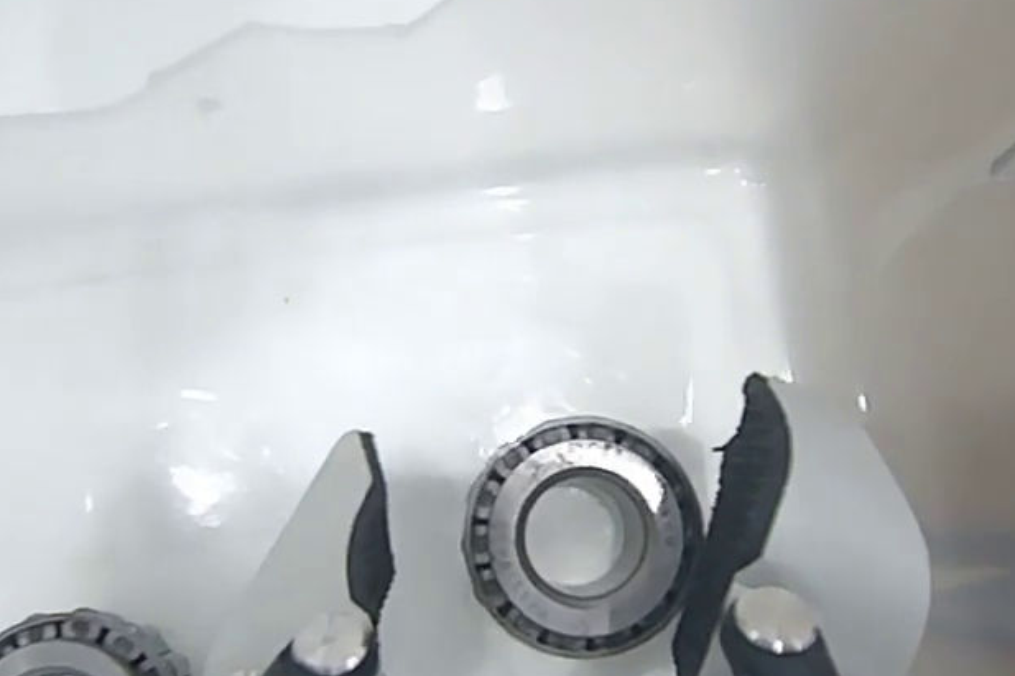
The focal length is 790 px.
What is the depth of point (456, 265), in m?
0.14
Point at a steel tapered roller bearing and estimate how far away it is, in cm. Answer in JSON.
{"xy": [584, 548], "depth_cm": 13.2}
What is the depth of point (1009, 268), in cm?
9.1
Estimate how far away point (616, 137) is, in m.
0.14
